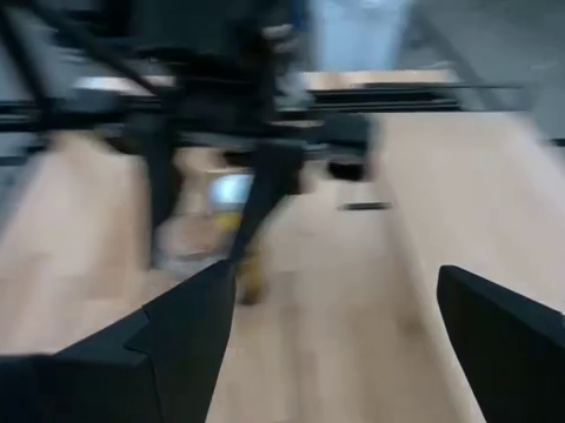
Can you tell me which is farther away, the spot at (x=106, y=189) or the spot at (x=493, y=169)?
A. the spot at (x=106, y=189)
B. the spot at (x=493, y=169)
A. the spot at (x=106, y=189)
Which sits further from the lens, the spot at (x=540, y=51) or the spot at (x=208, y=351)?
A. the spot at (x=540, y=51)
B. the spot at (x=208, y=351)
A. the spot at (x=540, y=51)
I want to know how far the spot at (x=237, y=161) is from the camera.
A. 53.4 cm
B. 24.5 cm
B. 24.5 cm
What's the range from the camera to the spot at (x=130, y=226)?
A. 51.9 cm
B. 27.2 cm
A. 51.9 cm
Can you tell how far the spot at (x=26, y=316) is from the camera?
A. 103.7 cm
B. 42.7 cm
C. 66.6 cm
B. 42.7 cm
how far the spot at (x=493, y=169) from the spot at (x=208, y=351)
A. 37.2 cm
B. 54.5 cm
A. 37.2 cm
